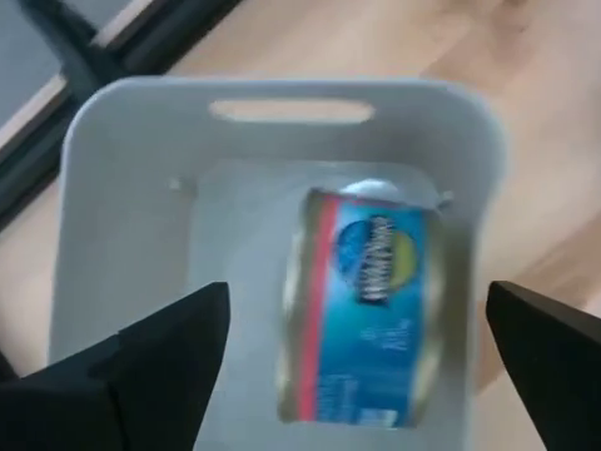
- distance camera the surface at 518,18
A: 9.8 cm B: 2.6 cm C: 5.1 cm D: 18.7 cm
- D: 18.7 cm
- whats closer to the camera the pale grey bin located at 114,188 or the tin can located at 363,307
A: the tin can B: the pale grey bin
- A: the tin can
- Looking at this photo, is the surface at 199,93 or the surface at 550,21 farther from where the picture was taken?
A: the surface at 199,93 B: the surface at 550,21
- B: the surface at 550,21
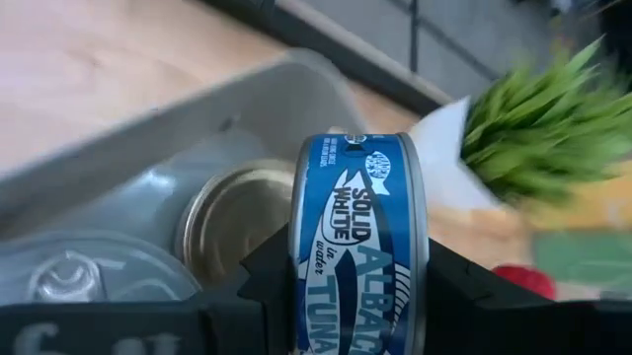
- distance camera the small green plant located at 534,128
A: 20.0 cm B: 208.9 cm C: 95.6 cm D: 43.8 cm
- A: 20.0 cm
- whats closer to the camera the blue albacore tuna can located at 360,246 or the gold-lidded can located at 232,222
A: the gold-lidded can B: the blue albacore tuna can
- B: the blue albacore tuna can
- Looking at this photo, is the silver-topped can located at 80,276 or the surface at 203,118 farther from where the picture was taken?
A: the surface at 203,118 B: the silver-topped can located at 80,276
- A: the surface at 203,118
